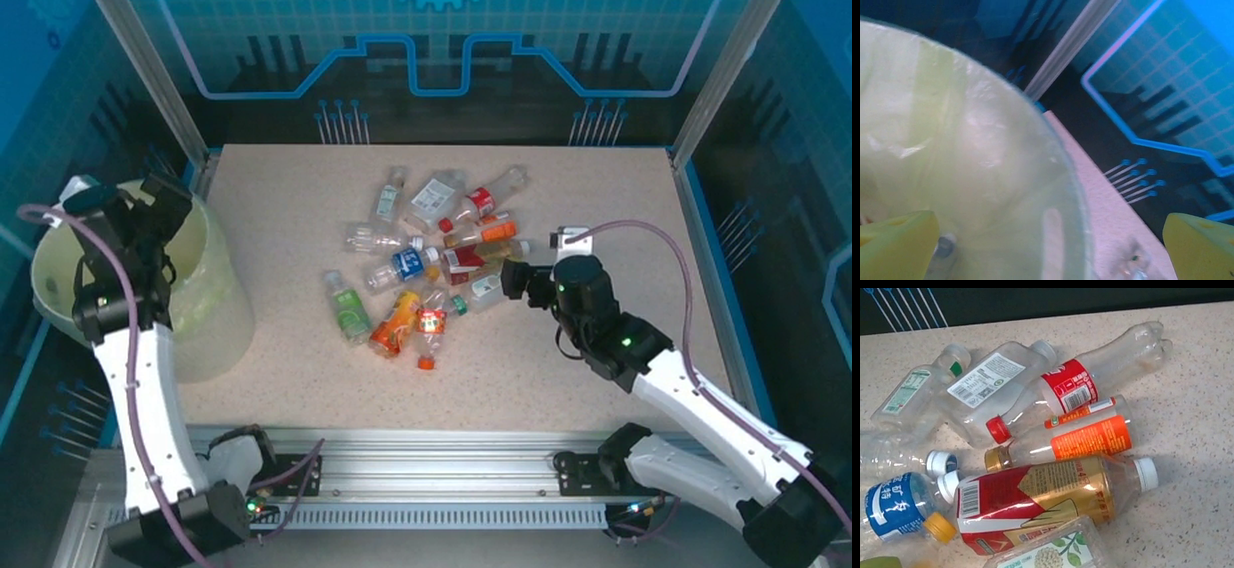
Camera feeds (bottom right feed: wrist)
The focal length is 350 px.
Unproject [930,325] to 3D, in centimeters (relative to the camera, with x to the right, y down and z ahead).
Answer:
(-21.1, -18.7, 66.0)

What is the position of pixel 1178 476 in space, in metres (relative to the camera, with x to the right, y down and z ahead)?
(0.133, 0.050, 0.343)

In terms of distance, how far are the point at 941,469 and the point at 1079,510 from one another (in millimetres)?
170

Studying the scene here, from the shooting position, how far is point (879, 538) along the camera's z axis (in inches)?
13.31

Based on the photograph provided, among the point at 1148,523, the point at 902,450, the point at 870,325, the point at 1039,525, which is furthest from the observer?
the point at 870,325

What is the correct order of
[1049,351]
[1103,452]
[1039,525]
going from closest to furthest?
[1039,525] → [1103,452] → [1049,351]

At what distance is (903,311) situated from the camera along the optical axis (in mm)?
649

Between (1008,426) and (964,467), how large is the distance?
7.8 cm

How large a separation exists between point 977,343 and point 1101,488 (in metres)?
0.389

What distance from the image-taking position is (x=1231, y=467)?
0.334 meters

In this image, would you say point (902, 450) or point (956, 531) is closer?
point (956, 531)

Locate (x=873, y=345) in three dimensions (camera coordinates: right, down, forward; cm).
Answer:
(-31.9, -15.2, 67.1)

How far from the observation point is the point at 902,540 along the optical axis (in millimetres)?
331

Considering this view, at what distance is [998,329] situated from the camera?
23.75 inches

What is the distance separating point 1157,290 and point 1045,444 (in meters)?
0.337

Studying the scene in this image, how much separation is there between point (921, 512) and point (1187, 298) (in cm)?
47.8

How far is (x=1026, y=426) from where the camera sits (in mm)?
397

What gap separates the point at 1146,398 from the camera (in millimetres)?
422

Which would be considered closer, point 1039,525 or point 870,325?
point 1039,525

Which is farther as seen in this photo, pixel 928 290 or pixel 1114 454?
pixel 928 290

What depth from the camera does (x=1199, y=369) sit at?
0.433m

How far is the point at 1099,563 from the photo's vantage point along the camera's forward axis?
25.4 centimetres

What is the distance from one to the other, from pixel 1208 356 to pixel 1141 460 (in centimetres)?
21.9
